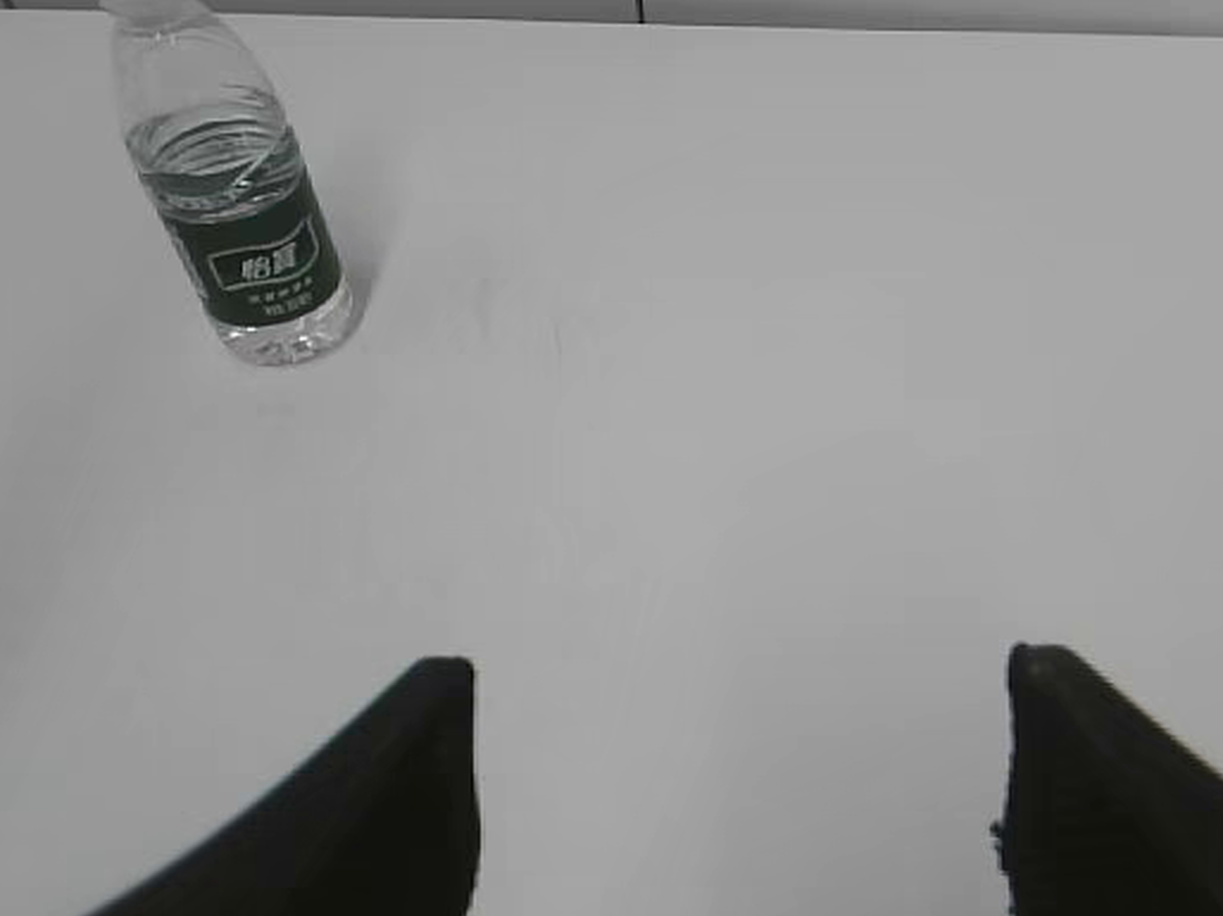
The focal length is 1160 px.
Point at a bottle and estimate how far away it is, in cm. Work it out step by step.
Pixel: (243, 215)
Edge pixels: (143, 190), (292, 127)
Span in the image = √((292 - 143)² + (190 - 127)²) = 162 px
True span ≈ 5.7 cm
Distance from the camera = focal length × true span / span in the image = 1160 × 5.7 / 162 = 40.8 cm
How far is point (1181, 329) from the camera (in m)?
0.514
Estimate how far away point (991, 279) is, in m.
0.536
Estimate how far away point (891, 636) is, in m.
0.412
